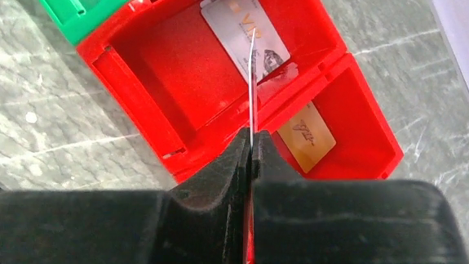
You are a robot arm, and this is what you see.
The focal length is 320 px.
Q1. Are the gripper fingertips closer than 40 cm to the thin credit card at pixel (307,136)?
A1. yes

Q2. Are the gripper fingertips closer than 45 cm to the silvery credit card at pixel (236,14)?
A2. yes

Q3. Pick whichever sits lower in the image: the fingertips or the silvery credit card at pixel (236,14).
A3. the fingertips

